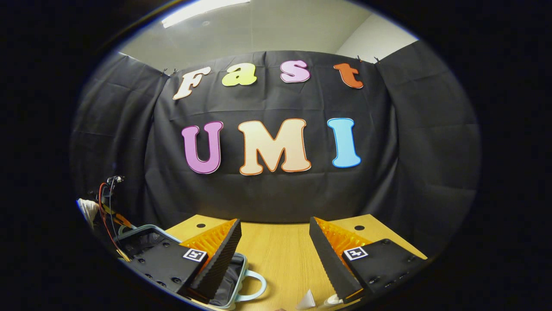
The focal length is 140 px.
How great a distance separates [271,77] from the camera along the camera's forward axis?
0.734m

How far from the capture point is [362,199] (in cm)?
69.6

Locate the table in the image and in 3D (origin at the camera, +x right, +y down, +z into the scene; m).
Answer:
[276,259], at (0.000, 0.438, 0.399)

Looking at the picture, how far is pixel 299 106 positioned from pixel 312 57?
1.774 ft

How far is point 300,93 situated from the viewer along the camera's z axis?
0.732 meters

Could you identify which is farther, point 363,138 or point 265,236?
point 363,138

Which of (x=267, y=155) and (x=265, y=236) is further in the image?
(x=267, y=155)

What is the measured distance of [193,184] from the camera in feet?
2.340

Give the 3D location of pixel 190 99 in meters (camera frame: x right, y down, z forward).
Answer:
(-0.586, -0.461, 0.727)

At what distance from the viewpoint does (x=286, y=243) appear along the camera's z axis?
51.0 cm

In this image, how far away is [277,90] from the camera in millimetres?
733

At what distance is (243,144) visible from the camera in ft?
2.335

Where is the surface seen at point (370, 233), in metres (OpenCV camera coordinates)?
(0.463, 0.412, 0.465)

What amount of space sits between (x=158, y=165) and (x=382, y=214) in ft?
5.469

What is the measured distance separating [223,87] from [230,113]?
24.5 cm

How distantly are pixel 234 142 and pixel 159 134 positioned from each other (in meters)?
0.638

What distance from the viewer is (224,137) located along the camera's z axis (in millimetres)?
713
